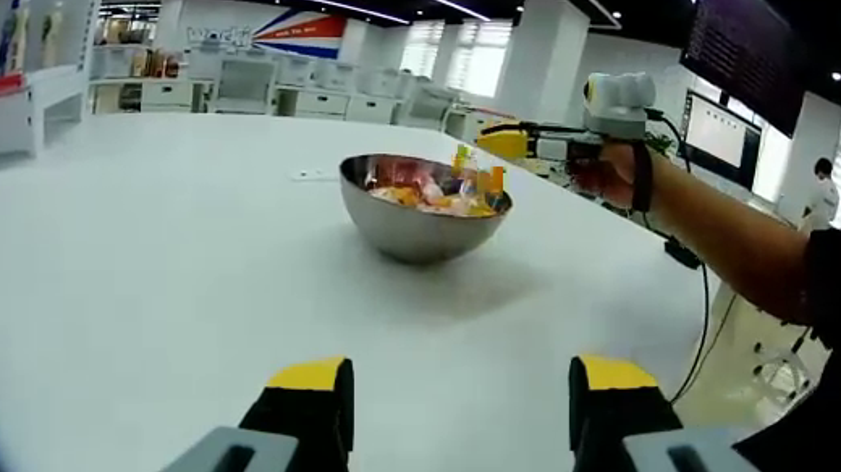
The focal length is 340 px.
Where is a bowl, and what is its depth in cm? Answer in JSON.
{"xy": [413, 236], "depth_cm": 31.5}
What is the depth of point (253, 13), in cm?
555.7
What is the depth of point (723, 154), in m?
0.82
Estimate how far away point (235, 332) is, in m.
0.20
